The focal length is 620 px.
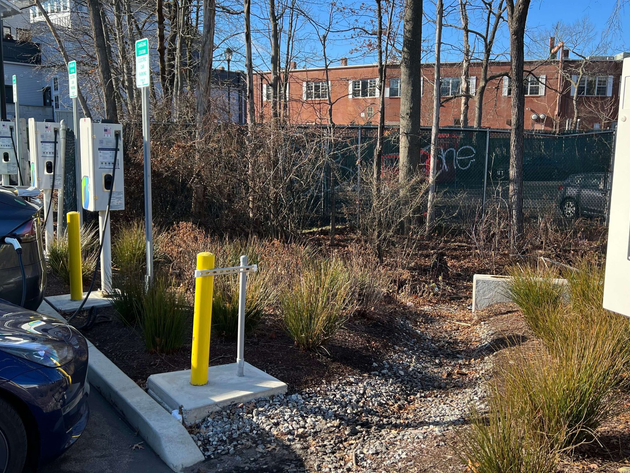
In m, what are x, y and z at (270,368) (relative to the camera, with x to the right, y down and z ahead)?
(-0.39, 1.16, 5.48)

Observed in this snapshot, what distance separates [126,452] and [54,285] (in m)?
4.88

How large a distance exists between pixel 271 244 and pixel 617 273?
24.8ft

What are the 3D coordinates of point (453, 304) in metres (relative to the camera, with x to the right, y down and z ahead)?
(2.02, 0.99, 8.90)

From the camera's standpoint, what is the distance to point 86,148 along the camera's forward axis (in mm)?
7665

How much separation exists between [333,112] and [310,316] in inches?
1669

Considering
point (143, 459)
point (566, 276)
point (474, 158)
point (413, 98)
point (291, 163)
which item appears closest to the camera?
point (143, 459)

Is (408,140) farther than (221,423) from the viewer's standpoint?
Yes

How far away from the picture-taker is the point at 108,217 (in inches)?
292

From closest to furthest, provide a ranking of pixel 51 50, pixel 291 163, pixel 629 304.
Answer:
1. pixel 629 304
2. pixel 291 163
3. pixel 51 50

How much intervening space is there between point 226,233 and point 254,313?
4.01 meters

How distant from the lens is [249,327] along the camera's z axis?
621 cm

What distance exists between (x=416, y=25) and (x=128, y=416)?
960 centimetres

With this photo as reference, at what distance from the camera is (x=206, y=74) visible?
11538 millimetres

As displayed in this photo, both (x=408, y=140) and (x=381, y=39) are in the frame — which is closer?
(x=408, y=140)

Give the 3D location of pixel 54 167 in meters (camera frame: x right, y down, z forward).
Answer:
(-3.61, -0.96, 8.80)

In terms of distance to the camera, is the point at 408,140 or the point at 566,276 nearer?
the point at 566,276

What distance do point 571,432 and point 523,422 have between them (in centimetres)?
47

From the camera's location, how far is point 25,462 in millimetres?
3655

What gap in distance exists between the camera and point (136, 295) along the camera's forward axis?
6.44m

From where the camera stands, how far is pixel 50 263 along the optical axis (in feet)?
29.5

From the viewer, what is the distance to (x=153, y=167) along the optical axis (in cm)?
1179

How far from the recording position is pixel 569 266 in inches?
306
